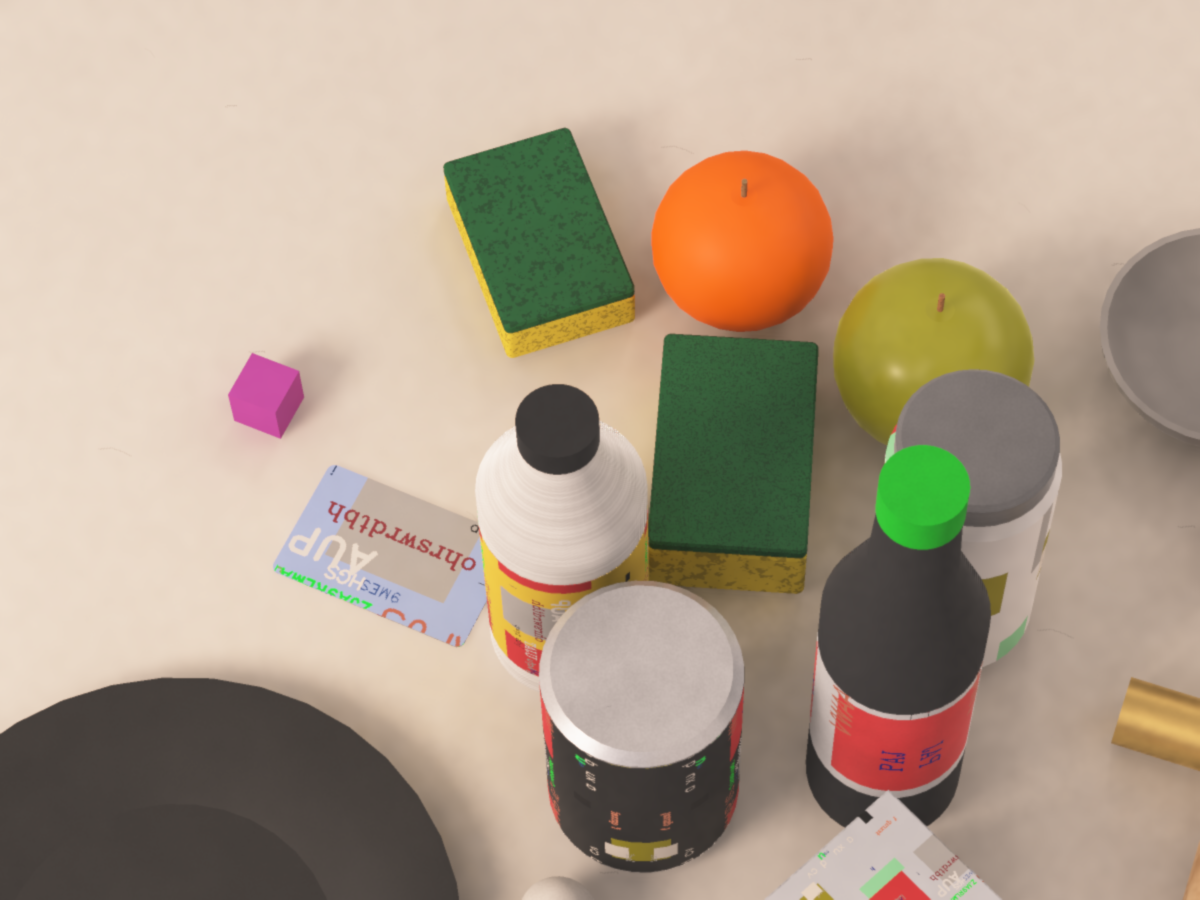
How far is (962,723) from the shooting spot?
1.17 m

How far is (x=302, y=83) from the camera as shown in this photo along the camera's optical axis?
1413 mm

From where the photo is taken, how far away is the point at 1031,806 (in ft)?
4.07

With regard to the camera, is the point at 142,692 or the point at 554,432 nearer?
the point at 554,432

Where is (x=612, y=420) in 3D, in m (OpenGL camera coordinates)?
(0.005, 0.012, -1.327)

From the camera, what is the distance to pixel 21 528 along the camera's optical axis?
1308mm

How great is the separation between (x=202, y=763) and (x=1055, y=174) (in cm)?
44.7

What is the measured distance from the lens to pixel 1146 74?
1407 mm

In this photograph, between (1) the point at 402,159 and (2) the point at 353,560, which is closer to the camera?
(2) the point at 353,560

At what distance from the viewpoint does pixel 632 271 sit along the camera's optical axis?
1.36m

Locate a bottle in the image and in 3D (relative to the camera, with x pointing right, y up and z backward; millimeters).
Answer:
(899, 648), at (103, -68, -1103)

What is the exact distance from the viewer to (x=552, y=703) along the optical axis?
1.15 meters

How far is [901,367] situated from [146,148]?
35.9cm

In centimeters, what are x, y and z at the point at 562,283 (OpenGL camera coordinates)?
(-1.6, 6.9, -132.9)

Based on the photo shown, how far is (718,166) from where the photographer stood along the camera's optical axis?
1309 mm

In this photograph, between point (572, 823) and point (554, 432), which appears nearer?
point (554, 432)

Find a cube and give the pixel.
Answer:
(266, 395)

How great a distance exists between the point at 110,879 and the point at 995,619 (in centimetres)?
35.3

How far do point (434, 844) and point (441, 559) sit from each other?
0.428 ft
